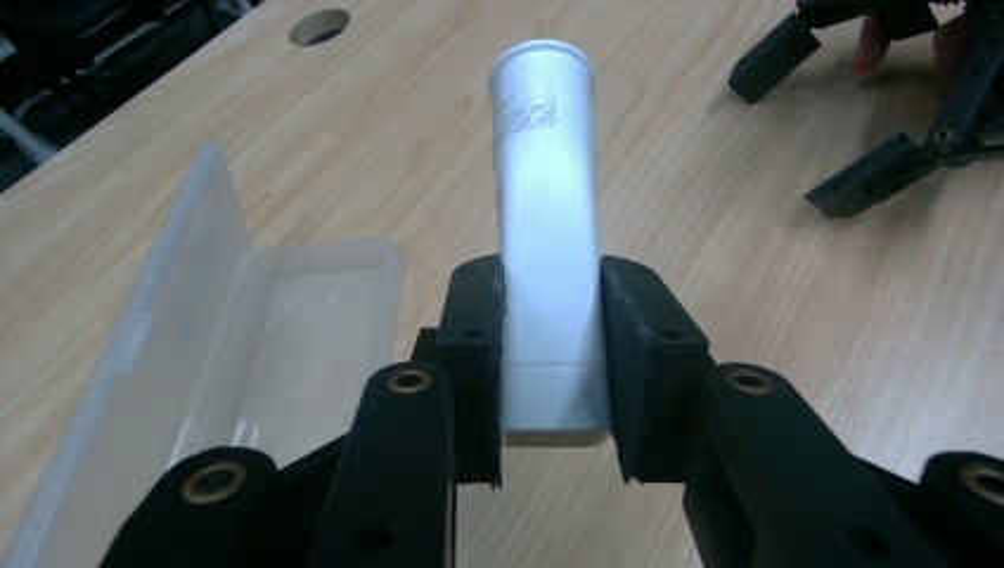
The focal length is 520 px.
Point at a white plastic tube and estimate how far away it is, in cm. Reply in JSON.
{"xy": [555, 398], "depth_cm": 9.1}
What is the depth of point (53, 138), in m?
1.404
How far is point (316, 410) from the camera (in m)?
0.218
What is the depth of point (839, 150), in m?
0.243
